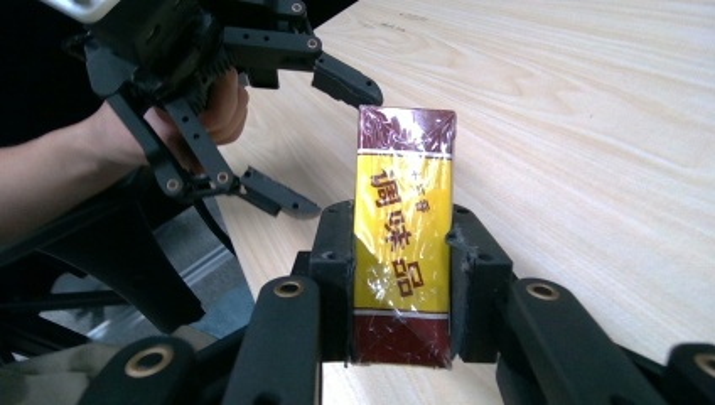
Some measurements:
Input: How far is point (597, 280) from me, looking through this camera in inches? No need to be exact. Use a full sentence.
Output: From the look of it, point (597, 280) is 7 inches from the camera.
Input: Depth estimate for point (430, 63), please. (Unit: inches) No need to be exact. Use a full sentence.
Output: The distance from the camera to point (430, 63) comes out to 13 inches.
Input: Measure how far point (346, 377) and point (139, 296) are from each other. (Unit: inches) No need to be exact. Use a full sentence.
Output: The segment joining point (346, 377) and point (139, 296) has a length of 14 inches.
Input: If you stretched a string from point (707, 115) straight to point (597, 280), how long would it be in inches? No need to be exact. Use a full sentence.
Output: A straight line from point (707, 115) to point (597, 280) would be 5 inches long.
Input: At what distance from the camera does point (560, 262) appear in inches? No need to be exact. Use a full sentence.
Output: The camera is separated from point (560, 262) by 7 inches.
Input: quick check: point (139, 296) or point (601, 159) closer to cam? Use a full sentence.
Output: Between point (139, 296) and point (601, 159), the one closer to the camera is point (601, 159).
